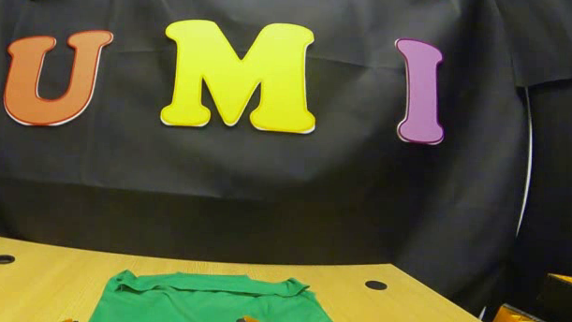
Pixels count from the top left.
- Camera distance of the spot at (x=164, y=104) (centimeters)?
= 61.0
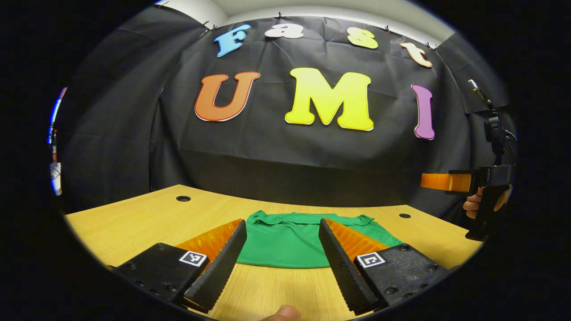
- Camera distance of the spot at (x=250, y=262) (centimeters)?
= 17.8
